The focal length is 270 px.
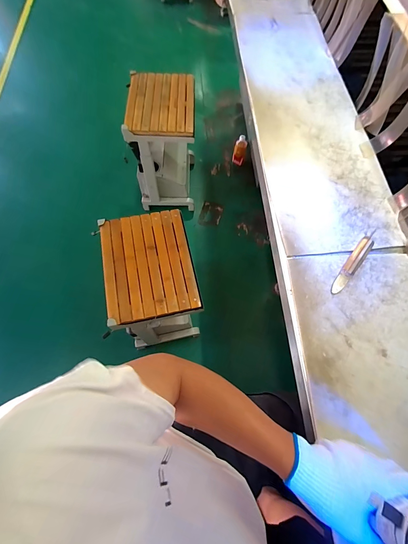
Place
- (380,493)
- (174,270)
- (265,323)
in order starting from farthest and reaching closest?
(265,323) → (174,270) → (380,493)

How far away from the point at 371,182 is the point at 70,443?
2.646 feet

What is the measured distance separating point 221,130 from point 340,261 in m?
1.591

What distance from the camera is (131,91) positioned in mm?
1184

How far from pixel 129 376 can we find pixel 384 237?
638mm

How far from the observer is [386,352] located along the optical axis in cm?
52.2

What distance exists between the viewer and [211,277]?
1306mm

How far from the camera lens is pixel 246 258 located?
1394mm

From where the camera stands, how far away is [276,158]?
2.352 feet

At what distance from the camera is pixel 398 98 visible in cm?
65.2

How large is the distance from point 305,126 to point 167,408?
80.1 centimetres

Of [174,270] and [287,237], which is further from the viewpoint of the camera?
[174,270]

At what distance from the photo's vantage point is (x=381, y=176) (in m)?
0.702

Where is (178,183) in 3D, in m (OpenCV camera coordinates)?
(-0.135, -0.468, 1.412)

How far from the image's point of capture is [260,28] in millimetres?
972

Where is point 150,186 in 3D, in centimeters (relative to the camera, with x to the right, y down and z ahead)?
(-27.8, -43.8, 137.8)

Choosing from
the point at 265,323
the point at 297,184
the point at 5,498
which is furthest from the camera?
the point at 265,323

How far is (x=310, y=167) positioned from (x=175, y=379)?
63.3cm

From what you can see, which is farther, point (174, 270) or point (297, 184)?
point (174, 270)

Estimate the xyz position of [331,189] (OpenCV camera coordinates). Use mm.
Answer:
(324, -209, 680)

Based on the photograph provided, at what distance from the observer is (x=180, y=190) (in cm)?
144.4

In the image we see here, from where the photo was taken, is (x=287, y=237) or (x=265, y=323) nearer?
(x=287, y=237)

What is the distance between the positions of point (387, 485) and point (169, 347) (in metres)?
0.967
